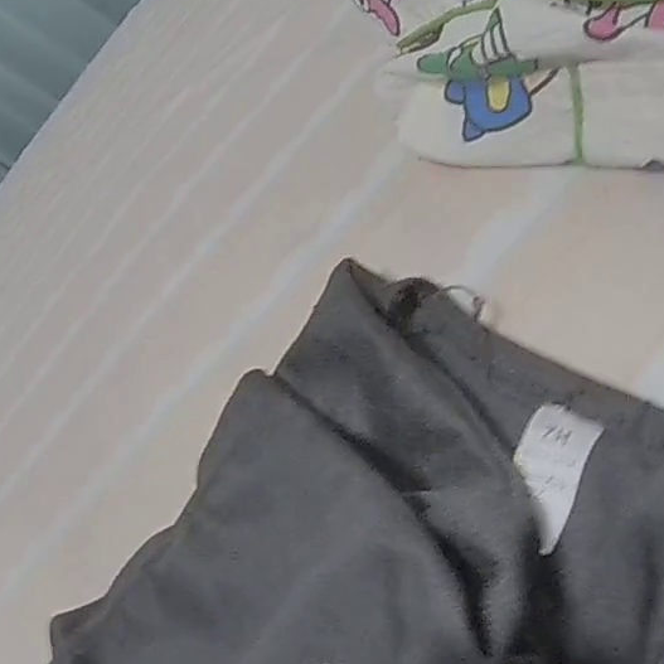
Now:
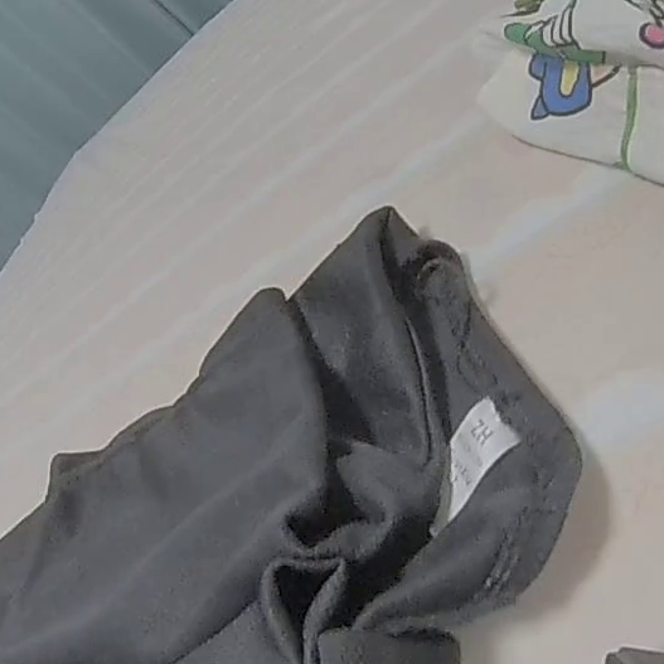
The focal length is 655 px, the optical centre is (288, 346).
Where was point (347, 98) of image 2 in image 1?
[229, 176]
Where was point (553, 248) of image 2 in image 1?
[539, 252]
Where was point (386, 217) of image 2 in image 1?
[351, 268]
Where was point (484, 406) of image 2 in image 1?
[547, 412]
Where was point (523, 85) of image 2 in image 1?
[444, 112]
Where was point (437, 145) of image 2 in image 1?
[360, 193]
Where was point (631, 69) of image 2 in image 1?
[572, 69]
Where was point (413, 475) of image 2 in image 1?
[503, 503]
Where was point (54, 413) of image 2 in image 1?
[1, 578]
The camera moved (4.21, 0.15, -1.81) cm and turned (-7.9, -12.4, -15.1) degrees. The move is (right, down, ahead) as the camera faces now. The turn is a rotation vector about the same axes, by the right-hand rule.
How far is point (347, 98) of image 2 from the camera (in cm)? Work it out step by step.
In image 1: (229, 176)
Lens distortion: too large to triangulate
Estimated depth ~ 36.1 cm
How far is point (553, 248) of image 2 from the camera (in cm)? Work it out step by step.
In image 1: (539, 252)
Lens distortion: too large to triangulate
Estimated depth ~ 17.4 cm
